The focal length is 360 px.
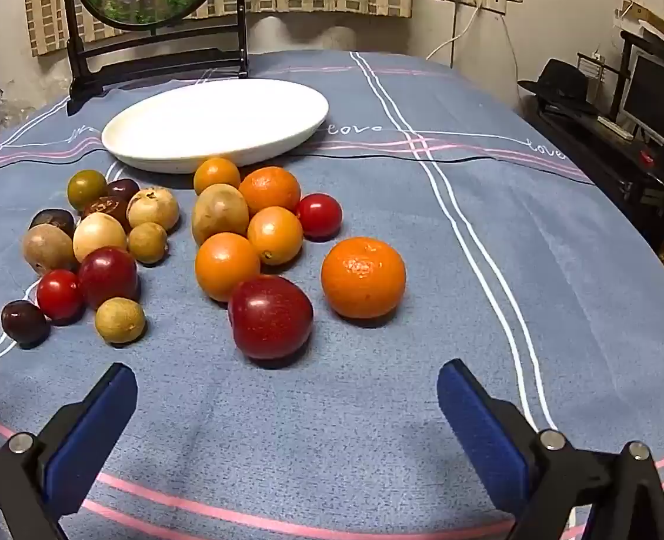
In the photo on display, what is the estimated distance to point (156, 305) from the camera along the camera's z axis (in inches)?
7.64

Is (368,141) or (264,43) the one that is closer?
(368,141)

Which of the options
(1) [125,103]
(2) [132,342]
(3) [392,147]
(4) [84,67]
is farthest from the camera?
(4) [84,67]

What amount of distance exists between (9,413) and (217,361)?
120 millimetres

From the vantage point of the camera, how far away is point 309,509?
4.51 inches

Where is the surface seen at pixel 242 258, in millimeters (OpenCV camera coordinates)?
(-48, -6, 188)

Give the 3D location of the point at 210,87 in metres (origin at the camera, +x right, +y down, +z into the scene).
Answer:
(-0.165, -0.256, 0.439)

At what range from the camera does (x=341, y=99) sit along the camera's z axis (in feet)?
1.52

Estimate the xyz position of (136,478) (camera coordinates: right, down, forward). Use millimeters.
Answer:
(-76, 86, 113)

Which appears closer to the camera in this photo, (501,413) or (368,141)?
(501,413)

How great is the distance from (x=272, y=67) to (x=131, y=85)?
0.973ft

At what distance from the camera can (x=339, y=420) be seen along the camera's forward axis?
0.15m

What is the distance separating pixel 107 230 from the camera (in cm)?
19.9

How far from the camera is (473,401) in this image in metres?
0.09

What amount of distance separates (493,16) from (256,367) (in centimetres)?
146.4

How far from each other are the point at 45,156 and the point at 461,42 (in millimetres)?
1339

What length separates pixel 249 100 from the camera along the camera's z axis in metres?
0.44

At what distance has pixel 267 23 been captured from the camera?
3.396 ft

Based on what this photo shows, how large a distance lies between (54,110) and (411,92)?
0.66 metres

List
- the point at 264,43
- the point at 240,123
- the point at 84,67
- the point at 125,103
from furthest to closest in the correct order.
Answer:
1. the point at 264,43
2. the point at 84,67
3. the point at 125,103
4. the point at 240,123

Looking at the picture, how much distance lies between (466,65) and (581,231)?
3.862 feet

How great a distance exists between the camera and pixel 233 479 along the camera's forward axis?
0.398ft

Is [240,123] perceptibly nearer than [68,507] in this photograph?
No
